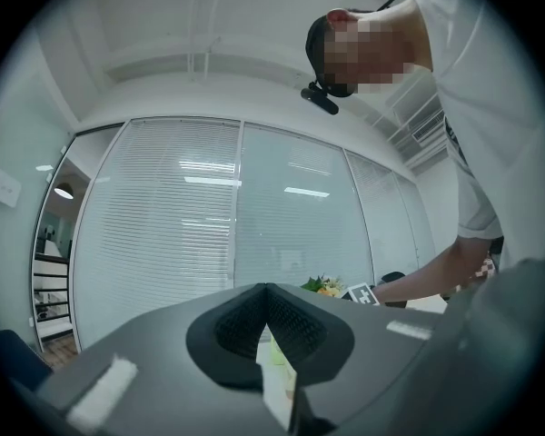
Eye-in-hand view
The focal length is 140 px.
**Tell me the distance from the camera to the spot at pixel (x=262, y=123). Tell me briefly.**
Roughly 42.8 in.

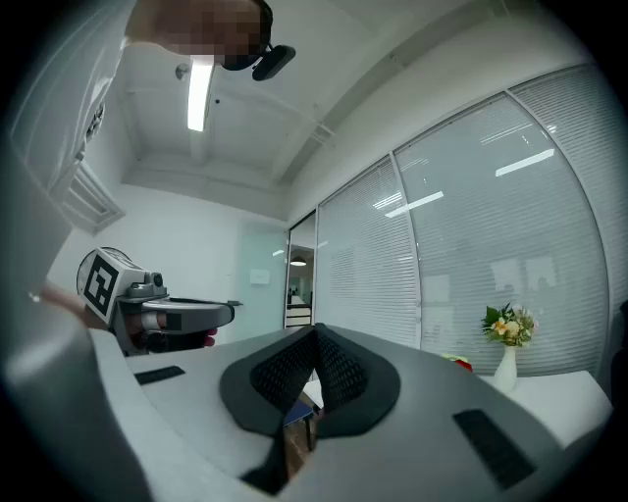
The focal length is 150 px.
**Tell me the distance from the camera to the spot at pixel (x=239, y=220). Tell me briefly.**
Roughly 88.5 in.

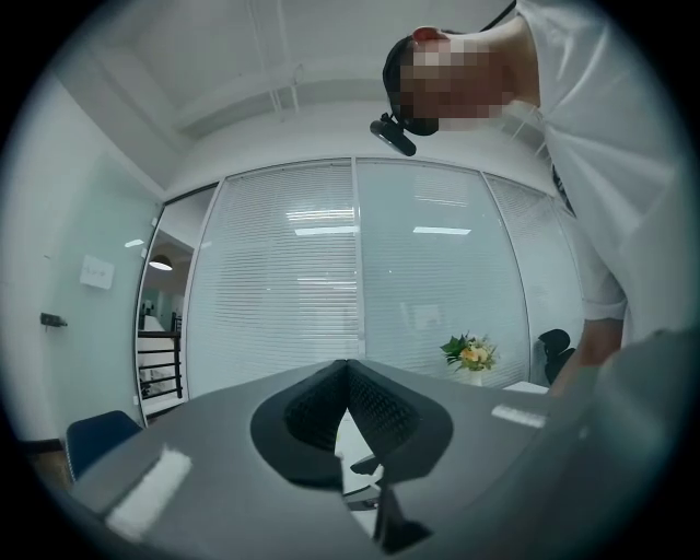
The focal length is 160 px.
**Tell me the distance from the camera to the spot at pixel (x=278, y=260). Tell me briefly.**
Roughly 35.0 in.

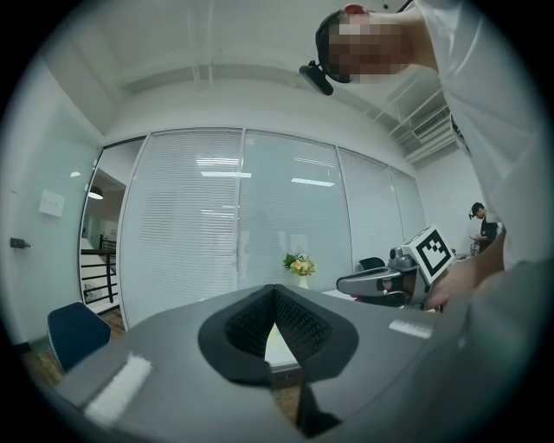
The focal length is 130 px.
**Tell me the distance from the camera to the spot at pixel (x=391, y=152). Tell me briefly.**
Roughly 67.9 in.

